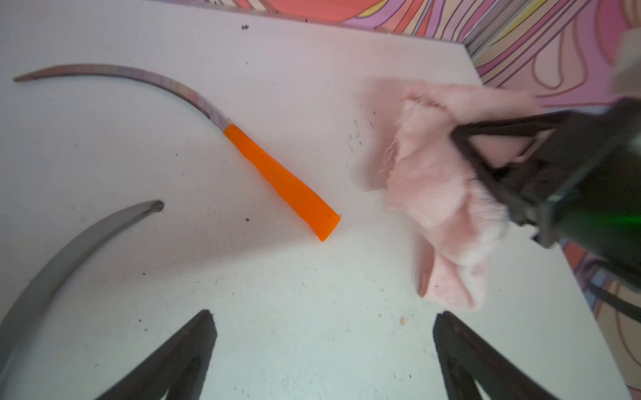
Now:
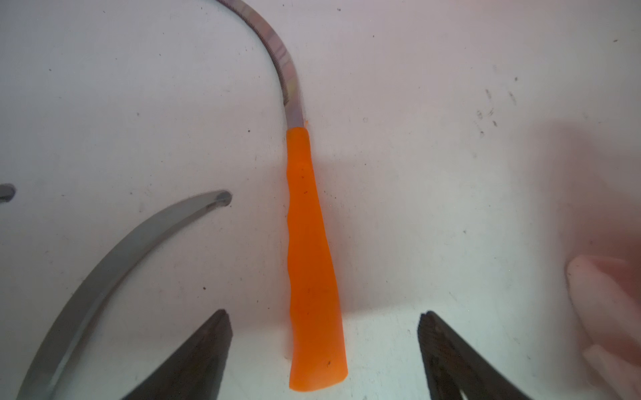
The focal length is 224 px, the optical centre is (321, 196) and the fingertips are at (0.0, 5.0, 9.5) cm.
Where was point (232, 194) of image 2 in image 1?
[164, 202]
